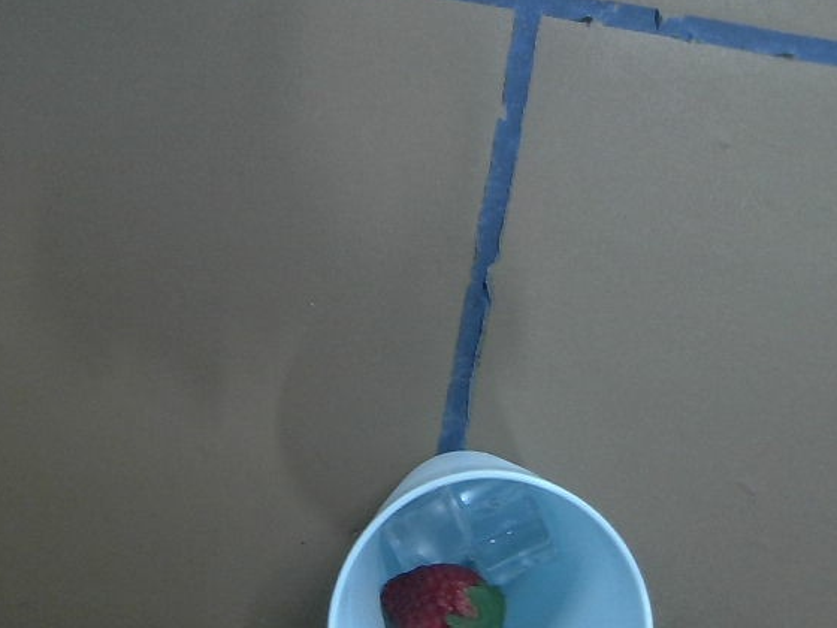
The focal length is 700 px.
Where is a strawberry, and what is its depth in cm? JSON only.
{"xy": [441, 594], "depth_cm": 22.1}
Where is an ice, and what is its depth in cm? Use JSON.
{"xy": [485, 524], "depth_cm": 23.4}
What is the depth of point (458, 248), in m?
0.253
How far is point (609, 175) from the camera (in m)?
0.255
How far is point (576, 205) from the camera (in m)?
0.254
